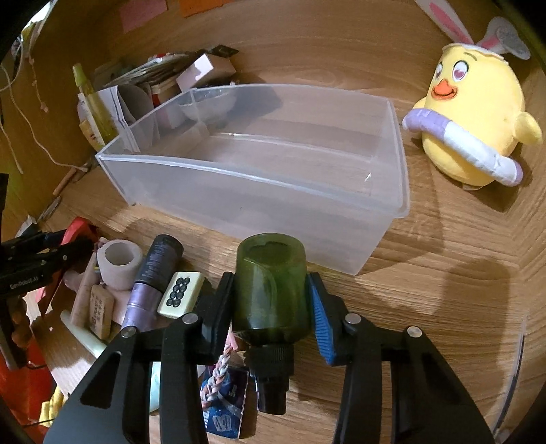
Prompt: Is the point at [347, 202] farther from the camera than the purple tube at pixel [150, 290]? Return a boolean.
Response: false

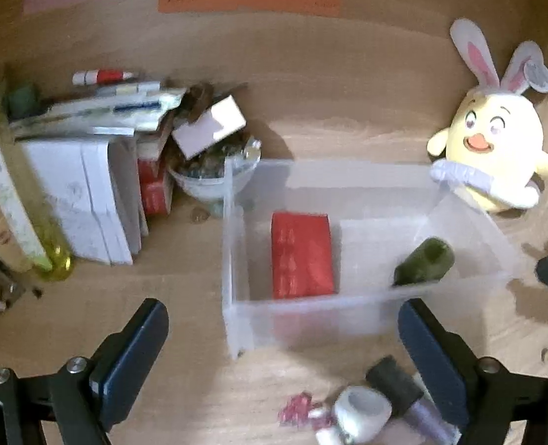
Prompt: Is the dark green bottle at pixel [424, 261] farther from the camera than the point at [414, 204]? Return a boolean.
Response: false

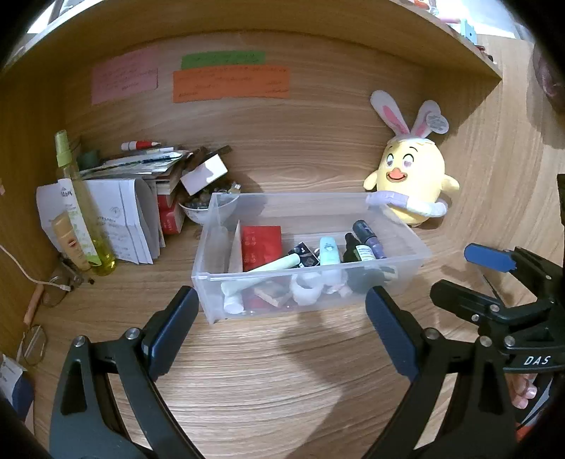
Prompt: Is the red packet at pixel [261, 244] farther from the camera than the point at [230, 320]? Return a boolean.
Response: true

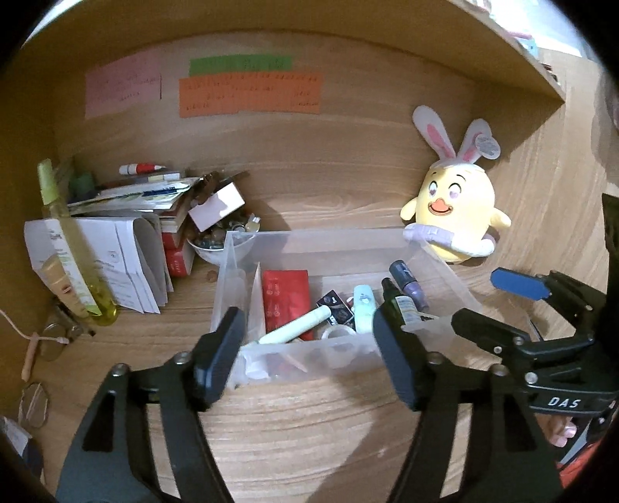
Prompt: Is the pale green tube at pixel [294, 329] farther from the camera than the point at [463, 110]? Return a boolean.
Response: false

